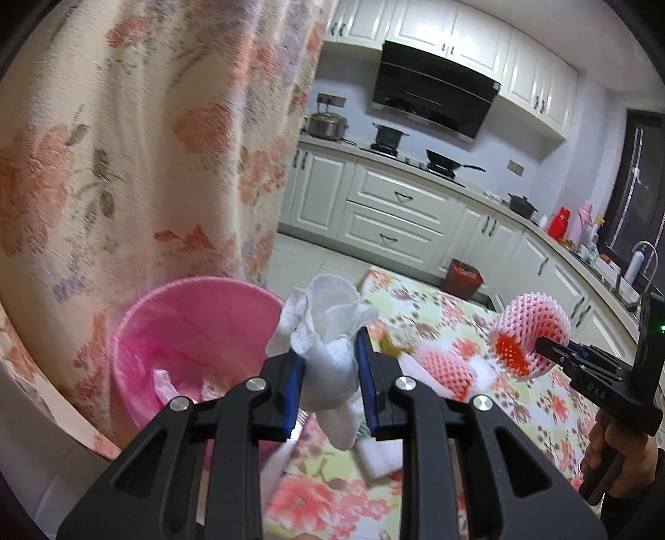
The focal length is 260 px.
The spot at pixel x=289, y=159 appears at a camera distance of 577 millimetres.
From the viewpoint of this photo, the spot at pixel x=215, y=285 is 347 millimetres away.
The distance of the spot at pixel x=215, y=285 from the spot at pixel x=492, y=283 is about 2001 millimetres.
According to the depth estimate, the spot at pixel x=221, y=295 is 356 millimetres from the camera.
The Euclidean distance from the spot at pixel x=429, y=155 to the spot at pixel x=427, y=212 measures 474 millimetres.
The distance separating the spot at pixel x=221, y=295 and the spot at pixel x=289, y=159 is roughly 387 millimetres.
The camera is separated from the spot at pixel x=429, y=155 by 1680 millimetres.
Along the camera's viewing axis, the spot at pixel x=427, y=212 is 1644 millimetres out.
